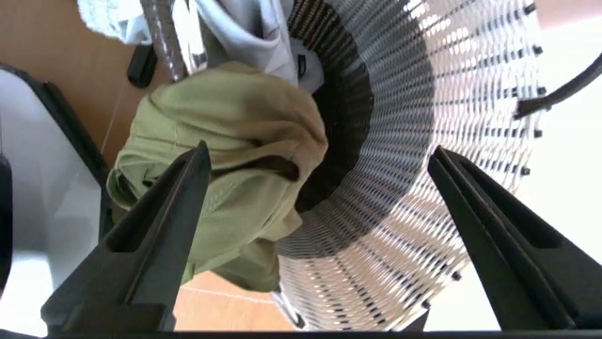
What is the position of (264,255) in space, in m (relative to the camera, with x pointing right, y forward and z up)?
(-0.026, 0.231, -0.064)

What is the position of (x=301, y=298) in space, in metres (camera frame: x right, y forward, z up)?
(0.003, 0.341, -0.143)

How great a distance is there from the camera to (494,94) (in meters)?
0.338

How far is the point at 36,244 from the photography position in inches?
14.57

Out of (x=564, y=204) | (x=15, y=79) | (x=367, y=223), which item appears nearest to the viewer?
(x=15, y=79)

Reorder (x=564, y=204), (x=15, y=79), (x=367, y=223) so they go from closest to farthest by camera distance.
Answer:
(x=15, y=79), (x=367, y=223), (x=564, y=204)

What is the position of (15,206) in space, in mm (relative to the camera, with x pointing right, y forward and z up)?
(-335, 357, -42)

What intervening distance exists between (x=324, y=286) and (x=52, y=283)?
1.121 feet

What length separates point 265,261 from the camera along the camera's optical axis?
23.2 centimetres

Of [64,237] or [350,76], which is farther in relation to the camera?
[350,76]

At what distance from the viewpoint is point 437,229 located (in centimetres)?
35.3

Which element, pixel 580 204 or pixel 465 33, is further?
pixel 580 204

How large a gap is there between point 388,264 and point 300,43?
0.487m

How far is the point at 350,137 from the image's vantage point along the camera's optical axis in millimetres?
626

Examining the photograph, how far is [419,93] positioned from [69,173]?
0.483 meters

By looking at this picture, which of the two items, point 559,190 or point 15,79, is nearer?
point 15,79

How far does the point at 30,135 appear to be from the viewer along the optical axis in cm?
34.8

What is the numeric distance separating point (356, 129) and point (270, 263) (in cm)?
43.4

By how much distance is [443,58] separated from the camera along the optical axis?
0.397 meters

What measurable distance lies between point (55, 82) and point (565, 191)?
3.182 ft

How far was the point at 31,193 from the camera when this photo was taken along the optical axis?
0.359m

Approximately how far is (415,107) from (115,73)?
533 millimetres

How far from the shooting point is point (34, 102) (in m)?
0.343
